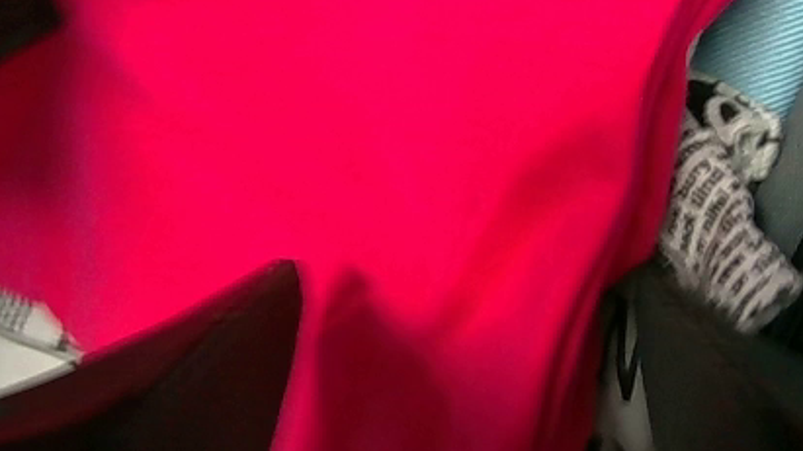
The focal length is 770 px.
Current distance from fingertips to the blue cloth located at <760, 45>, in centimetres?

roughly 7.4 centimetres

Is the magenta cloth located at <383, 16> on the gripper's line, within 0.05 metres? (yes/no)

yes

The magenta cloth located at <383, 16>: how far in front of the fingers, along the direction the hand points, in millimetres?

roughly 48 millimetres

